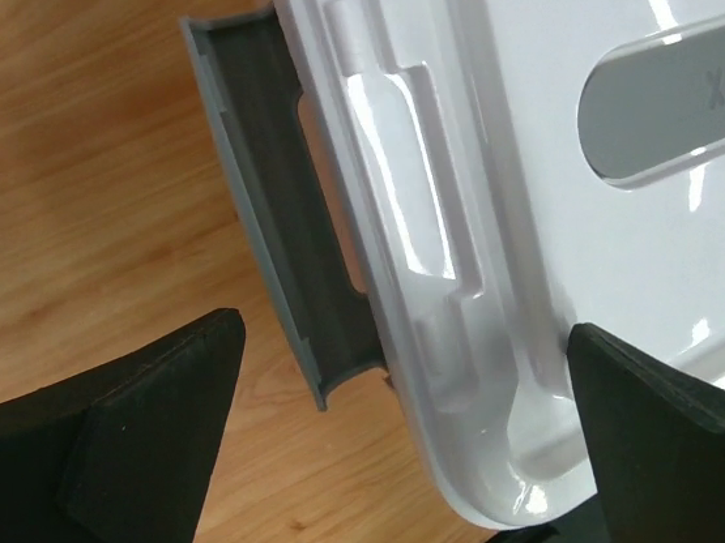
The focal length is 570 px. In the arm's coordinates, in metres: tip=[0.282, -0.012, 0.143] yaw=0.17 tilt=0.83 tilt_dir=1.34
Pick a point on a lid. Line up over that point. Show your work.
Lid: pixel (635, 125)
Where the gripper would land: (401, 329)
Error right in the picture ≈ 0.058 m
Error up in the picture ≈ 0.054 m
Picture right, in the arm's axes = (cos(yaw), sin(yaw)) = (cos(0.17), sin(0.17)) = (0.986, 0.169)
Picture up, in the arm's axes = (-sin(yaw), cos(yaw)) = (-0.169, 0.986)
Move = error right × picture right + error up × picture up = 0.058 × (0.986, 0.169) + 0.054 × (-0.169, 0.986) = (0.048, 0.063) m
Goal = tip + move = (0.282, -0.012) + (0.048, 0.063) = (0.330, 0.051) m
Length of the move = √(0.048² + 0.063²) = 0.079 m
Already lined up (within 0.02 m)? 0.079 ≥ 0.02, so no
